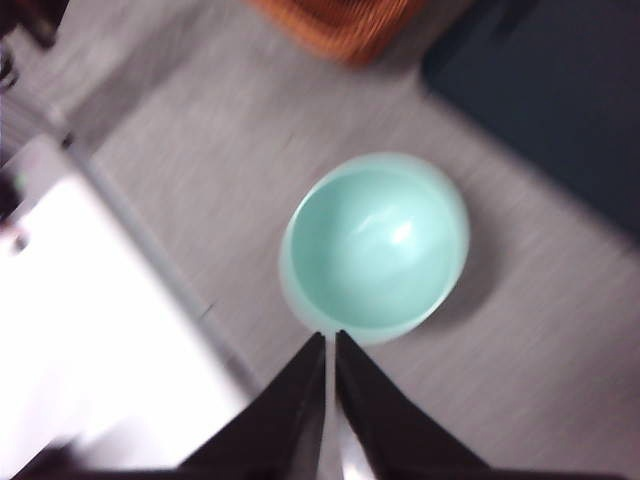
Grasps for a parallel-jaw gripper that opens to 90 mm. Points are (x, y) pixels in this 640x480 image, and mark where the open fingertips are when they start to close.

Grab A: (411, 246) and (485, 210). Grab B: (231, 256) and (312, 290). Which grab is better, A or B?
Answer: A

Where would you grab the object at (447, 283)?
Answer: [[382, 240], [430, 159]]

